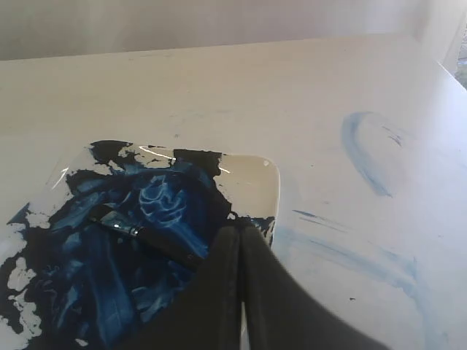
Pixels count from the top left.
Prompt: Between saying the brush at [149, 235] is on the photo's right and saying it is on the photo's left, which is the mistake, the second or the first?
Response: the first

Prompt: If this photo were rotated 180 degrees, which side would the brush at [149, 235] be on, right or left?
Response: right

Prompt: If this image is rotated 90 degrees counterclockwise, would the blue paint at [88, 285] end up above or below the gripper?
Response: below

